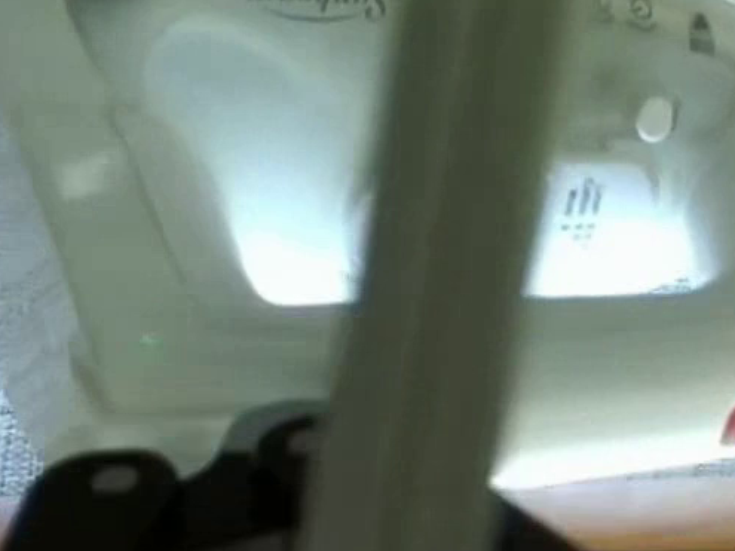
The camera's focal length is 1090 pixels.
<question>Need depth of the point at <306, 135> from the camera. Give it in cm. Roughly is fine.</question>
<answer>21 cm.</answer>
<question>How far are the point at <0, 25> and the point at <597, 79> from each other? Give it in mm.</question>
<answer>113 mm.</answer>
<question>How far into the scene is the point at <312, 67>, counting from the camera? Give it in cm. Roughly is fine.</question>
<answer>21 cm.</answer>
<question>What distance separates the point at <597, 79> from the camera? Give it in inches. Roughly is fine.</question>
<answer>9 in.</answer>
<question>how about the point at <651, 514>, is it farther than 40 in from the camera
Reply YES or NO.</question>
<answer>NO.</answer>
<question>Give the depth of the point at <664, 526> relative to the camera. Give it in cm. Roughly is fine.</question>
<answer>43 cm.</answer>
